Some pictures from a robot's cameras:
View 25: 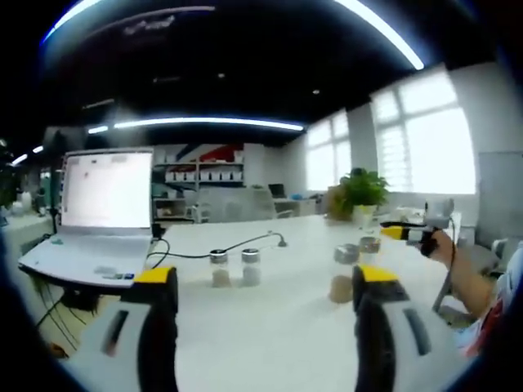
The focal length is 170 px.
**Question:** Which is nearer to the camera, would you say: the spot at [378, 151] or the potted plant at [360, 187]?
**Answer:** The spot at [378, 151] and the potted plant at [360, 187] differ in depth, and the closer of them is the potted plant at [360, 187].

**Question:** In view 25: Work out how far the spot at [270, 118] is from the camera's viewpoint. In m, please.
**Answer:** The distance between the camera and the spot at [270, 118] comes out to 4.18 meters.

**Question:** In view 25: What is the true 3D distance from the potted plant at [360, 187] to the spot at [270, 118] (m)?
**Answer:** Straight-line distance, the potted plant at [360, 187] to the spot at [270, 118]: 3.76 meters.

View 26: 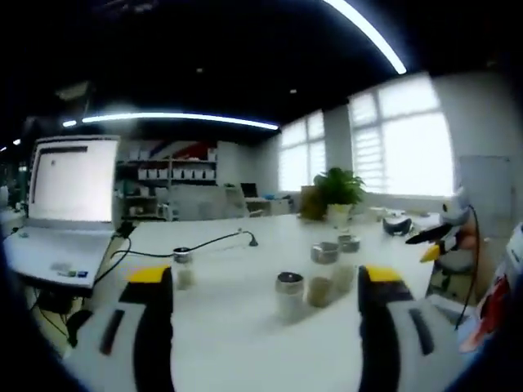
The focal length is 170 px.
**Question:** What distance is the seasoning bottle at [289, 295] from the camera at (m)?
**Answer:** The camera is separated from the seasoning bottle at [289, 295] by 0.23 meters.

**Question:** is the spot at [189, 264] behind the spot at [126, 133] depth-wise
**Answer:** no

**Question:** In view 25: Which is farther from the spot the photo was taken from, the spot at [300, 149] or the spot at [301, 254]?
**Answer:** Between the spot at [300, 149] and the spot at [301, 254], the one lying at greater depth is the spot at [300, 149].

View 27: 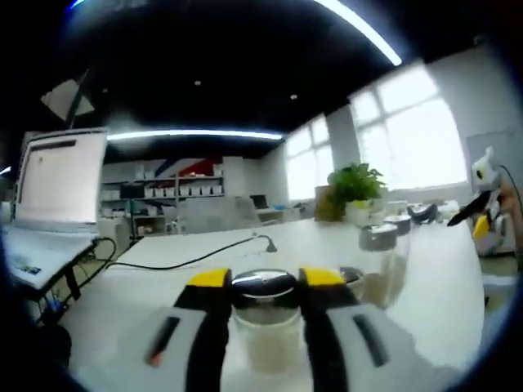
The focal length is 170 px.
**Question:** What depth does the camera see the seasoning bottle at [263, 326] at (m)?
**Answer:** The camera sees the seasoning bottle at [263, 326] at a depth of 0.09 meters.

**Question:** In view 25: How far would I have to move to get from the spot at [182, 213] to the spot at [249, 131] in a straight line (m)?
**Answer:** The spot at [249, 131] lies at a distance from the spot at [182, 213] of about 3.37 meters.

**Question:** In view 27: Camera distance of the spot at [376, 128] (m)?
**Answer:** The depth of the spot at [376, 128] is 2.18 meters.

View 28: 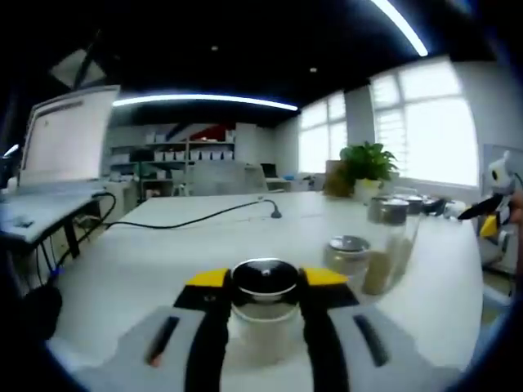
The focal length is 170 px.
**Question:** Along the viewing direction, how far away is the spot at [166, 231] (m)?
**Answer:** Measured from the camera, the spot at [166, 231] is 0.38 meters away.

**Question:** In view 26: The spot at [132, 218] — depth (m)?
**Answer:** The depth of the spot at [132, 218] is 3.73 meters.

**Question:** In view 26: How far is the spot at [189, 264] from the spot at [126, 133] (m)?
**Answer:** distance from the spot at [189, 264] to the spot at [126, 133] is roughly 5.76 meters

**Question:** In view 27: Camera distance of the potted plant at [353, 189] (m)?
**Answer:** The distance between the lens and the potted plant at [353, 189] is 0.92 meters.

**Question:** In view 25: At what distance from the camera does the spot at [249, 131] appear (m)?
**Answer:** The spot at [249, 131] sits 5.40 meters from the camera.

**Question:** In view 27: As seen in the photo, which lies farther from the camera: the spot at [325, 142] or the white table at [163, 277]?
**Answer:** Of the spot at [325, 142] and the white table at [163, 277], the one farther from the camera is the spot at [325, 142].

